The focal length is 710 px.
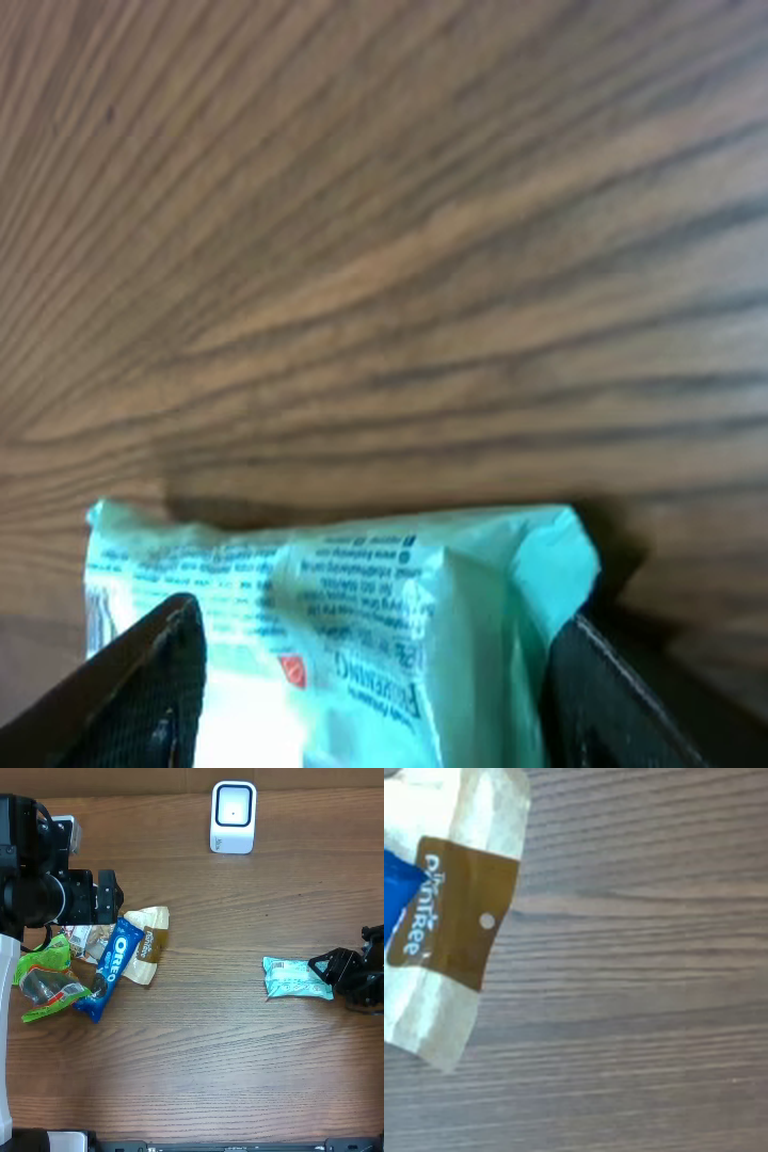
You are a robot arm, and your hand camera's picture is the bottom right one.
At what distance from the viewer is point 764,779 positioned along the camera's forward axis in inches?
18.04

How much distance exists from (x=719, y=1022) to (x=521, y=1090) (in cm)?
12.6

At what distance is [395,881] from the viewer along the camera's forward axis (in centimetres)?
31.1

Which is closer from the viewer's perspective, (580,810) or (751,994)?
(580,810)

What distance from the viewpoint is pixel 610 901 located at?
42.3cm

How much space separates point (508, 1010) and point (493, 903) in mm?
77

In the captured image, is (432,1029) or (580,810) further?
(580,810)

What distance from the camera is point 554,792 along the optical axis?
40.8cm

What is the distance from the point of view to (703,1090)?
17.68 inches

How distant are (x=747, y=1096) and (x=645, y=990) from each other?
90 mm

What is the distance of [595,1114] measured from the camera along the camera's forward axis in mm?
424

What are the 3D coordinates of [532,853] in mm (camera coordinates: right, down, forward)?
(-25, -61, 404)

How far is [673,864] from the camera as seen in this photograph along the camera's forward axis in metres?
0.437

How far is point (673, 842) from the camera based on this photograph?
17.20 inches

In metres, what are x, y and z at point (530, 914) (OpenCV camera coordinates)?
(-0.027, -0.026, 0.405)

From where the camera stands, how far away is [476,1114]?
398mm

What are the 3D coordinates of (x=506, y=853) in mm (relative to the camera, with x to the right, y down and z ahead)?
(-34, -52, 343)

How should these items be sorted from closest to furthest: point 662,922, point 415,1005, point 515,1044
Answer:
point 415,1005 → point 515,1044 → point 662,922

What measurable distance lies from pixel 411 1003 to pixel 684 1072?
174 millimetres

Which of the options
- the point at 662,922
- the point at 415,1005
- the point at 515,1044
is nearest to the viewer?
the point at 415,1005

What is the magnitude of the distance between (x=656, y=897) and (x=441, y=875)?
147 millimetres

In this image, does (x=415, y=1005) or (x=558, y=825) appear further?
(x=558, y=825)
